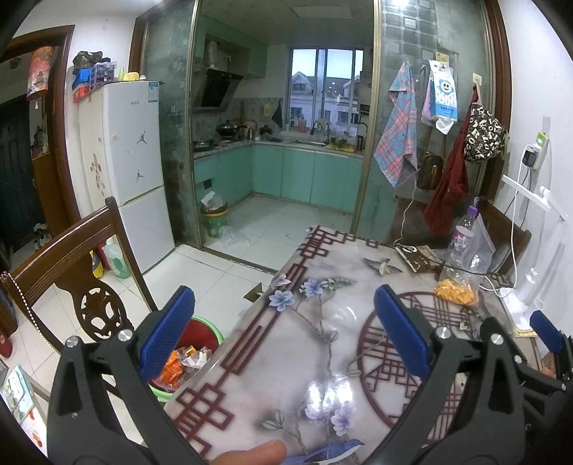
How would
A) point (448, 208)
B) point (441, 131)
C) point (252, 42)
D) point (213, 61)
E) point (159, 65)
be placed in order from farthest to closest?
point (252, 42), point (213, 61), point (159, 65), point (448, 208), point (441, 131)

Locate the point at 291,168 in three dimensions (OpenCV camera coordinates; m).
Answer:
(0.069, -0.805, 2.715)

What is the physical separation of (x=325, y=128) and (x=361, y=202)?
198.9 centimetres

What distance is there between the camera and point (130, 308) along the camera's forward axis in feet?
3.955

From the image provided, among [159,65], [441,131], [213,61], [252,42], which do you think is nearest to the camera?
[441,131]

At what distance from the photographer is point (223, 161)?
2227 mm

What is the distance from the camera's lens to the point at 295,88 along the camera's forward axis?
2747 mm

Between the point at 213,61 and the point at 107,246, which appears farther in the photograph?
the point at 213,61

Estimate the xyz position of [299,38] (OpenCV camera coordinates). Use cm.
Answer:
(18.8, -266.6, 216.1)

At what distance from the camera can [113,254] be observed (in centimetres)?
132.5

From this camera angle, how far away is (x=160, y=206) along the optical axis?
1.571 m

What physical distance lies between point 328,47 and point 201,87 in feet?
6.263

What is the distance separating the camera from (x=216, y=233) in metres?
2.050

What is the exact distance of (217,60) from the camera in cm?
192.9

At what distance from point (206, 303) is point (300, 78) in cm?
310.4

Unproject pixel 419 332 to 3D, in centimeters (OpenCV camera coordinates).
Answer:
(5.4, 4.1, 7.2)

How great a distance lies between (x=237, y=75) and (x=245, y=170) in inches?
50.53

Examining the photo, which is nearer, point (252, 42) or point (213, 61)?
point (213, 61)

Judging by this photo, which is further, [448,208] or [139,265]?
[139,265]

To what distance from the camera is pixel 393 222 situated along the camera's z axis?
1235mm

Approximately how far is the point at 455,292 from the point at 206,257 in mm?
1763

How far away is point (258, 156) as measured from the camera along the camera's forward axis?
2790 millimetres

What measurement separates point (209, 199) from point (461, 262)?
1.941 meters
